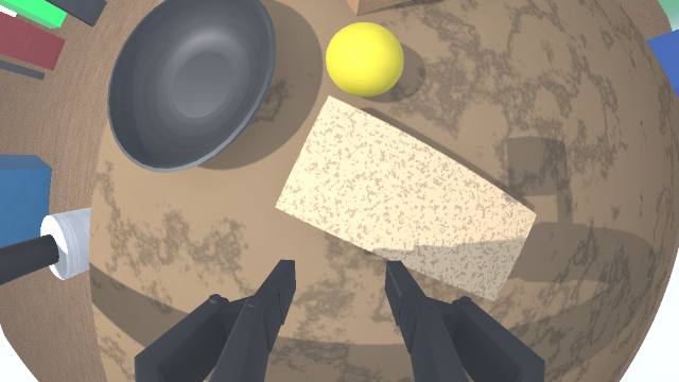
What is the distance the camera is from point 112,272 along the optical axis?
20.5cm

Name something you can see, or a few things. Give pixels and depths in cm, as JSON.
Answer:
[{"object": "box", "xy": [404, 202], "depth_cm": 15.7}, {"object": "ball", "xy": [364, 59], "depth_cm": 14.5}, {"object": "bowl", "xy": [190, 81], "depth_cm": 19.0}]

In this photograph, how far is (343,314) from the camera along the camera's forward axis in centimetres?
21.3

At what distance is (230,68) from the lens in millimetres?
190

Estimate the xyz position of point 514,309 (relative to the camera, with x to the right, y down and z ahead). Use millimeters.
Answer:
(194, 132, 219)

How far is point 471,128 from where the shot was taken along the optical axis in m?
0.203

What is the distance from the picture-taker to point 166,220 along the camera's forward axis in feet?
0.664

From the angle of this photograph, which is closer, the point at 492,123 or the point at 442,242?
the point at 442,242

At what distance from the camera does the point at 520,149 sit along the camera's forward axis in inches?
8.10

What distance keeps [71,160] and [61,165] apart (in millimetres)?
144

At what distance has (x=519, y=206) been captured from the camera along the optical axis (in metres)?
0.159

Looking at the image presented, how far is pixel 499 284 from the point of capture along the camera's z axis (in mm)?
163

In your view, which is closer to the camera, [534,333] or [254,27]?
[254,27]

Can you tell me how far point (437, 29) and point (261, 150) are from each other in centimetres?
19.5

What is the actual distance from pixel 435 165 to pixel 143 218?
0.262 metres

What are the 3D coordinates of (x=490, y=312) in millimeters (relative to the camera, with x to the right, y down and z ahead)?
(160, 128, 218)

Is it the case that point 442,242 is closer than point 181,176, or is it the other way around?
point 442,242

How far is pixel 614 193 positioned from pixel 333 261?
40.2cm
